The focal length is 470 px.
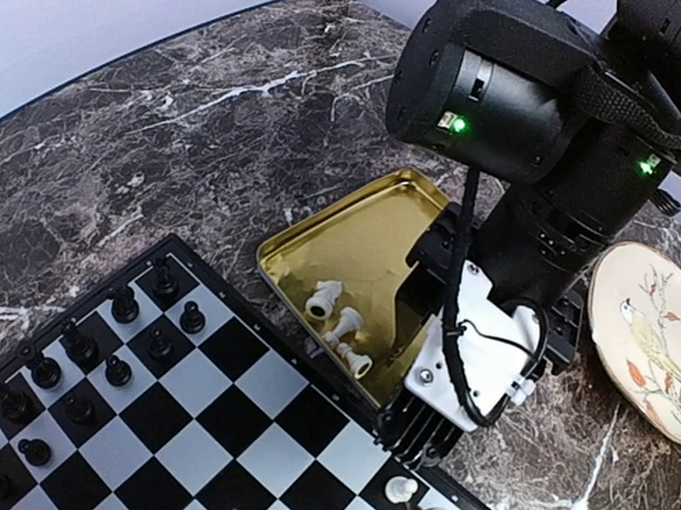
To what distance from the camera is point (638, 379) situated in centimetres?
33.1

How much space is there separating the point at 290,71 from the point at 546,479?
1.478 feet

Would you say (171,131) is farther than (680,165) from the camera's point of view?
Yes

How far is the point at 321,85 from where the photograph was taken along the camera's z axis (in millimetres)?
474

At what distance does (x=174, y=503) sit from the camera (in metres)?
0.212

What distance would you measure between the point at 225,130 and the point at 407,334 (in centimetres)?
25.4

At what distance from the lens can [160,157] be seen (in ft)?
1.216

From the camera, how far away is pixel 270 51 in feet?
1.631

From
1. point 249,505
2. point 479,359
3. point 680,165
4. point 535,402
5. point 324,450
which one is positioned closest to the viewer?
point 680,165

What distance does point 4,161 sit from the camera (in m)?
0.336

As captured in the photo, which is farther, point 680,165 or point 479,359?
point 479,359

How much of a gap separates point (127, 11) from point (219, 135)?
0.220 meters

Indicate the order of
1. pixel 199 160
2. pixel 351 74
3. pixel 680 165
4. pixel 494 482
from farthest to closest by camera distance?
pixel 351 74 → pixel 199 160 → pixel 494 482 → pixel 680 165

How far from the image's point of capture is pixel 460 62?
0.468ft

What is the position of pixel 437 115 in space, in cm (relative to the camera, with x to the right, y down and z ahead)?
(3.3, -4.7, 15.2)

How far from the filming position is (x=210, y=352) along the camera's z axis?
0.878 feet

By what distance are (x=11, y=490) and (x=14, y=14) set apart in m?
0.411

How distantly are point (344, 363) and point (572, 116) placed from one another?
20.0 cm

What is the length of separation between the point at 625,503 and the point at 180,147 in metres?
0.464

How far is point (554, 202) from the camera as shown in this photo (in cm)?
18.5

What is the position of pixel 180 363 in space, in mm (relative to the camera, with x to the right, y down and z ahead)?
(-94, 63, 259)

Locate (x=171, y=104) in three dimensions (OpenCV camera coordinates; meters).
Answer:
(-0.160, -0.146, 0.414)
